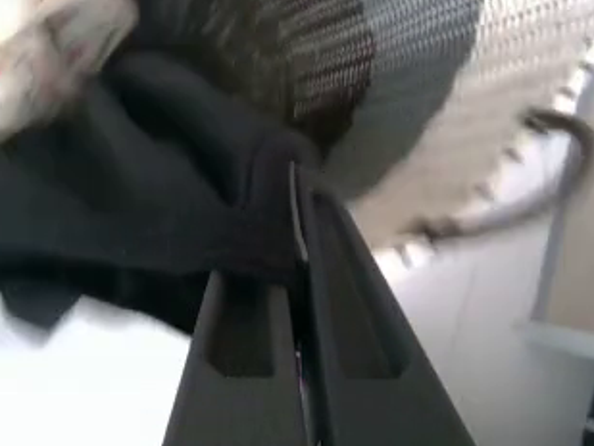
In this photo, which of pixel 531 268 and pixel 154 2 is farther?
pixel 531 268

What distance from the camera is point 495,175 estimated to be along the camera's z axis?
44.0 centimetres

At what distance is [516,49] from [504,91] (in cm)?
5.8

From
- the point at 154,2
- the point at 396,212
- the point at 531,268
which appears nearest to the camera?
the point at 396,212

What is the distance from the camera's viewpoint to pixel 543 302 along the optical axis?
1.145 meters

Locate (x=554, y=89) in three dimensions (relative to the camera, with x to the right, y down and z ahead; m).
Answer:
(0.192, -0.101, 0.484)

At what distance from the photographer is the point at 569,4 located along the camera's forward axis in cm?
54.9

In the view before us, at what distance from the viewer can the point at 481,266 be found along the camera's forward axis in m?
1.086

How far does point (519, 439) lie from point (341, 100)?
0.728m

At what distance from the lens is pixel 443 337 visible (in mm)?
1051

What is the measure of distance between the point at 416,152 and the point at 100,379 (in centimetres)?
50.1

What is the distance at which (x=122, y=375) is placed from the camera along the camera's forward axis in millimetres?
806

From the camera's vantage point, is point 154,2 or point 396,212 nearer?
point 396,212

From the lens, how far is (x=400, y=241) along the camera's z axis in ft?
1.334

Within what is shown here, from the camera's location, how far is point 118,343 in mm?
800

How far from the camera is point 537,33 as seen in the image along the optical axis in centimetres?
56.4

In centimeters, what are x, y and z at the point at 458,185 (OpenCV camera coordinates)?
(11.5, -2.8, 46.4)

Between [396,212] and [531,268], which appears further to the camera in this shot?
[531,268]

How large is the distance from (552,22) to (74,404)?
688mm

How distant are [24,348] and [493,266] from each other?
0.759 meters

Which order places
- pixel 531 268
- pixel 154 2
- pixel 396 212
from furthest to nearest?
1. pixel 531 268
2. pixel 154 2
3. pixel 396 212

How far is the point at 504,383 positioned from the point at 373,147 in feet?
2.154

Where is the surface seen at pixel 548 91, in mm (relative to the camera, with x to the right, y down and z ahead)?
(189, -100, 489)
